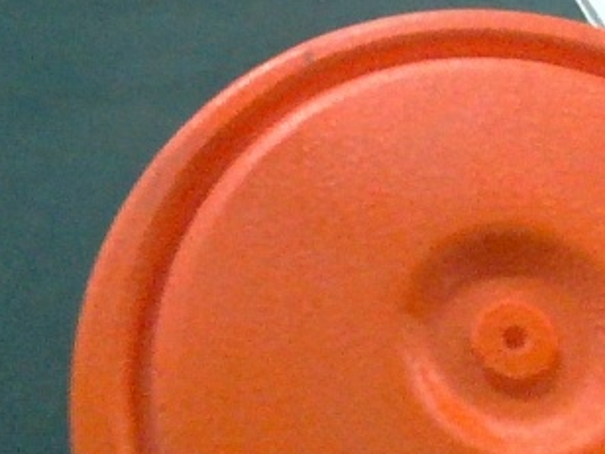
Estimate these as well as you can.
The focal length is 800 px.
From the viewpoint, pixel (138, 48) is farther than pixel (472, 73) by approximately 70.0cm.
The actual distance between pixel (36, 443) and the capacitor at (517, 348) is close to 34.1cm.
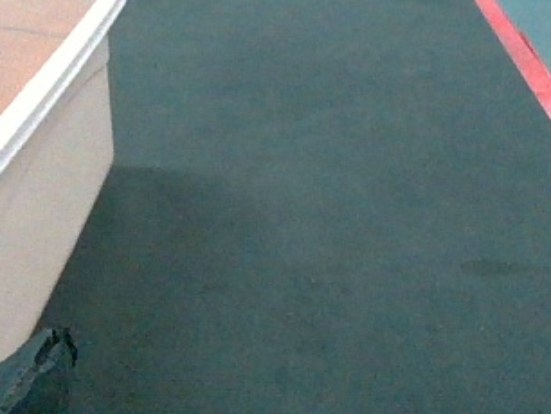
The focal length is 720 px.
From the viewpoint, pixel (256, 179) is farther than pixel (56, 350) by approximately 46.4cm.
The actual distance between pixel (294, 92) and pixel (108, 292) is close to 33.2cm.
